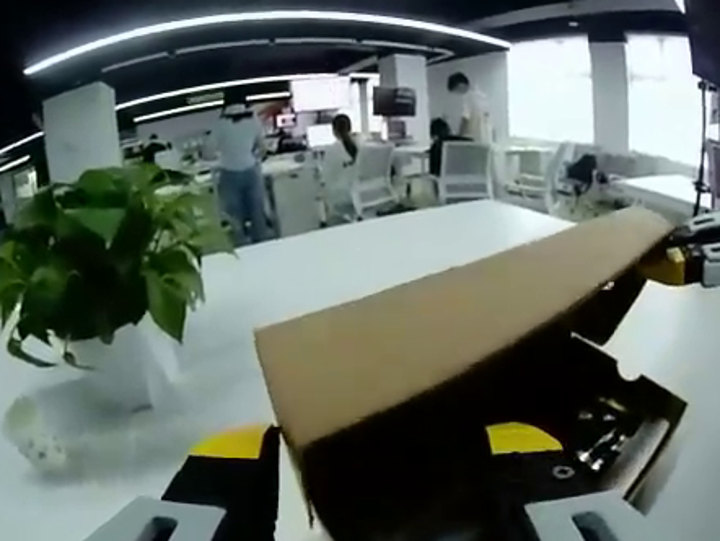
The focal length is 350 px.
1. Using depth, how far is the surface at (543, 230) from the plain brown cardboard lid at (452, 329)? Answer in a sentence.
Measured in 3D, the distance from the surface at (543, 230) to the plain brown cardboard lid at (452, 329) is 0.954 m.
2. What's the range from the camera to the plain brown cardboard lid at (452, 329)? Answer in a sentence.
From the lens, the plain brown cardboard lid at (452, 329) is about 0.095 m away.
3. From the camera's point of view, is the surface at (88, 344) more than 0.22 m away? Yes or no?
Yes.
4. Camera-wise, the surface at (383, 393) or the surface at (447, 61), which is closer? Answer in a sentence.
Checking the surface at (383, 393) against the surface at (447, 61), the one with less depth is the surface at (383, 393).
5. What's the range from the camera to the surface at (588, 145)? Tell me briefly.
The surface at (588, 145) is at a depth of 3.850 m.
